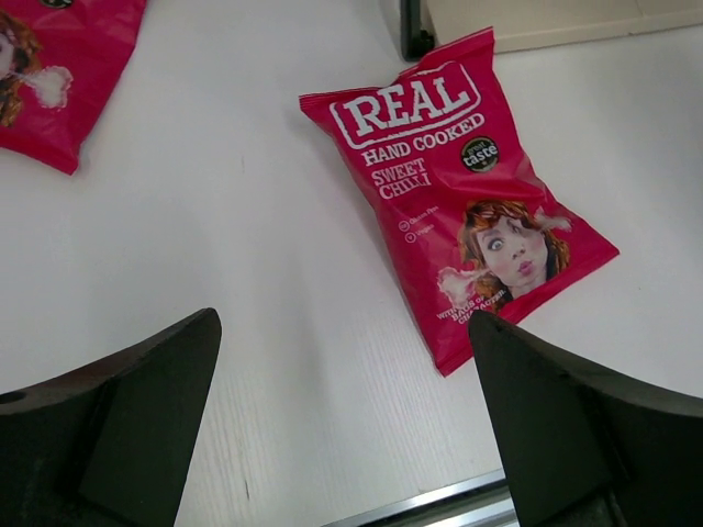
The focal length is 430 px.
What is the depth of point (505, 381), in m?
0.12
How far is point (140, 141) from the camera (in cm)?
38.7
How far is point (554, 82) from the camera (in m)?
0.45
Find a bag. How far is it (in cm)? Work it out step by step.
Pixel: (479, 236)
Edges: (404, 73), (529, 312)
Size in pixels = sqrt((529 - 404)^2 + (312 - 73)^2) = 270 px
Physical size ≈ 23.5 cm
Depth = focal length * physical size / size in pixels = 430 * 23.5 / 270 = 37.4 cm
